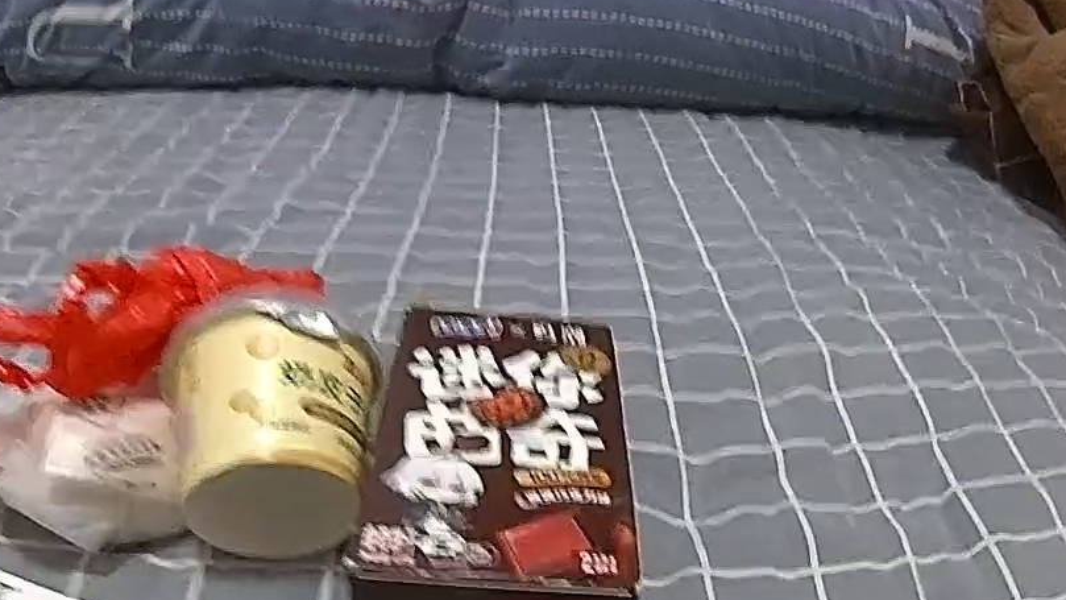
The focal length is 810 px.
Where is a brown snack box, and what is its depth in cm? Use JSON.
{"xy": [500, 488], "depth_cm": 26.7}
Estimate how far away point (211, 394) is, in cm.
27.0
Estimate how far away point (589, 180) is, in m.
0.636
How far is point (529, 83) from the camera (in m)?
0.777
